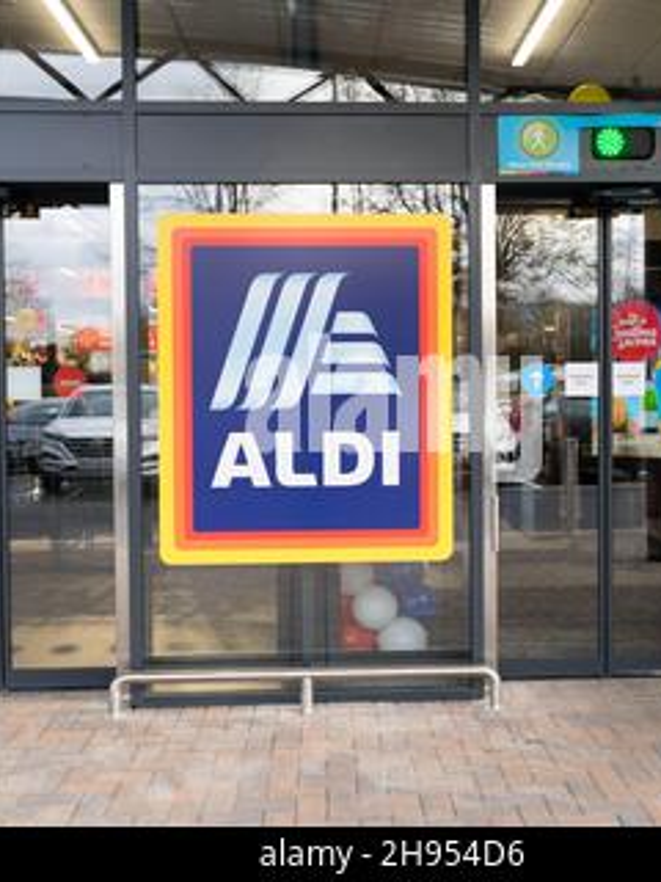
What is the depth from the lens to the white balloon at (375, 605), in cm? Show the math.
Edges: (375, 584), (375, 631)
Physical size across the line of sight ≈ 25.1 cm
Size in pixels = 631 − 584 = 47 px
Focal length ≈ 1180 px
Distance = focal length × physical size ÷ size in pixels = 1180 × 25.1 ÷ 47 = 630.2 cm
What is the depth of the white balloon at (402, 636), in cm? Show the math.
Edges: (377, 635), (428, 635)
Physical size across the line of sight ≈ 26.6 cm
Size in pixels = 428 − 377 = 51 px
Distance = focal length × physical size ÷ size in pixels = 1180 × 26.6 ÷ 51 = 615.5 cm
